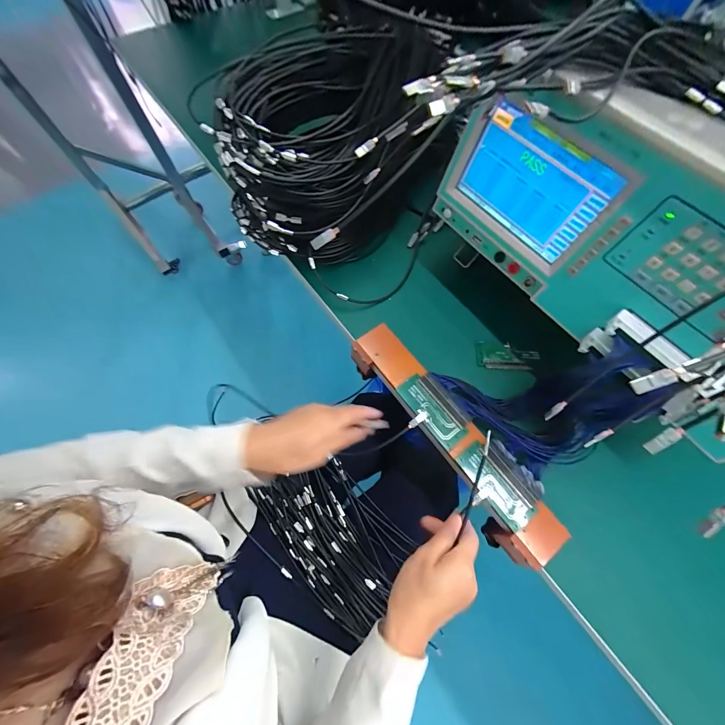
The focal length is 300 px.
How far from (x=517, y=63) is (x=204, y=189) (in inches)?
58.98

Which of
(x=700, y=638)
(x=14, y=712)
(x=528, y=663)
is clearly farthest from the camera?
(x=528, y=663)

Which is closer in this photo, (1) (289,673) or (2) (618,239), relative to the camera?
(2) (618,239)

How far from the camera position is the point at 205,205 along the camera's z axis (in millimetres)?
1423

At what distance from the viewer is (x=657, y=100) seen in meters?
0.322

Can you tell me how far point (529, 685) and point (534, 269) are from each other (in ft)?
5.769

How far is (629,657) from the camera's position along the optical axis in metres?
0.386

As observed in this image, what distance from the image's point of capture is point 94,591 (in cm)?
16.8

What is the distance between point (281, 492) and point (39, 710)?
1.007 ft

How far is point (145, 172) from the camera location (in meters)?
1.326

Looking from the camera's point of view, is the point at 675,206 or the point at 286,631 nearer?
the point at 675,206

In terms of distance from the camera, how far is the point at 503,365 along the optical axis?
42.3 cm

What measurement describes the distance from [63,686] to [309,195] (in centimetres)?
45.0

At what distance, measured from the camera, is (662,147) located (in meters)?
0.227

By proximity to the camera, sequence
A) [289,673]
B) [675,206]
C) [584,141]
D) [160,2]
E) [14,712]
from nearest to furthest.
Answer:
1. [14,712]
2. [675,206]
3. [584,141]
4. [289,673]
5. [160,2]

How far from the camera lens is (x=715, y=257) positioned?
239 mm

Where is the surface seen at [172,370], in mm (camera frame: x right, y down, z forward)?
(-1085, 46, 1741)

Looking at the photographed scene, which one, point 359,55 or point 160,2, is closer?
point 359,55

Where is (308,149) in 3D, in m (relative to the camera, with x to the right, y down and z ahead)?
(-0.070, -0.274, 0.392)

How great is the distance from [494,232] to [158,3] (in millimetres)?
2147

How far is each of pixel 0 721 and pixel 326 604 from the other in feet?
1.064

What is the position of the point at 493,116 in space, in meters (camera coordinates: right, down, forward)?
(0.134, -0.252, 0.312)

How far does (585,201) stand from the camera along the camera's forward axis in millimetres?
290
